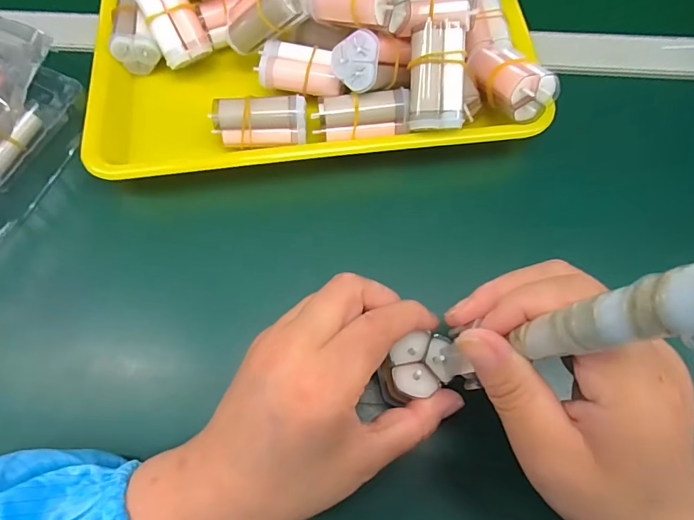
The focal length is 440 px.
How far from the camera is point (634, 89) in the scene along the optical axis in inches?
14.48

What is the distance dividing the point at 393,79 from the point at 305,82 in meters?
0.064

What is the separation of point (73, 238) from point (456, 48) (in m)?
0.300

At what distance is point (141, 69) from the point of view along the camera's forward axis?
35.5cm

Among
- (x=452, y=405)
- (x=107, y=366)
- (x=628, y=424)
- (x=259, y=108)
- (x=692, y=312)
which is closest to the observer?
(x=692, y=312)

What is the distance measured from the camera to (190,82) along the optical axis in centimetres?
36.7

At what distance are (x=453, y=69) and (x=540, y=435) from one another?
0.225m

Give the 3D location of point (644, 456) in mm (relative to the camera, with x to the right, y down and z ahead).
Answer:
(103, 68, 158)

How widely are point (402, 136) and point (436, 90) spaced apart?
4.1 centimetres

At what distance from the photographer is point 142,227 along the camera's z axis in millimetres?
326

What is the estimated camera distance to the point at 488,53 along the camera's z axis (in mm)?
327

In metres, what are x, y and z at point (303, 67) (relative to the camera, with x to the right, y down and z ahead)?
(-0.033, -0.142, 0.323)

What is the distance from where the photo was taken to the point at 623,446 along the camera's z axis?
159 mm

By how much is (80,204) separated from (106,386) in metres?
0.146

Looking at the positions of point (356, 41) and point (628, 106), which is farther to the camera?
point (628, 106)

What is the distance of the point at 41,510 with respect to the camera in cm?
19.5

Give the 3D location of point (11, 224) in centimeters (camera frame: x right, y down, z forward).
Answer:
(-24.6, -2.6, 31.4)

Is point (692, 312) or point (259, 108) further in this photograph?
point (259, 108)

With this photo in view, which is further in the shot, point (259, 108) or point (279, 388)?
point (259, 108)

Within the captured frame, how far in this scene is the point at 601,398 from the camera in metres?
0.159

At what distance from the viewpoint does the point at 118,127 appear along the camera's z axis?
33.5 centimetres

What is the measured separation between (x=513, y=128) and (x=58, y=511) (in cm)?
33.8

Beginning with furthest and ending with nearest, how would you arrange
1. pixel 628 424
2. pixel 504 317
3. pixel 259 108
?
1. pixel 259 108
2. pixel 504 317
3. pixel 628 424
